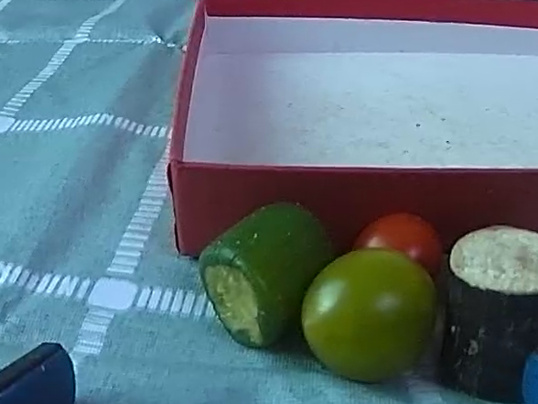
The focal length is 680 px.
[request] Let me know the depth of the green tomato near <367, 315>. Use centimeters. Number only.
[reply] 15.8
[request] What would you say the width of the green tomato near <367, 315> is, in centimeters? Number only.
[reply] 3.2
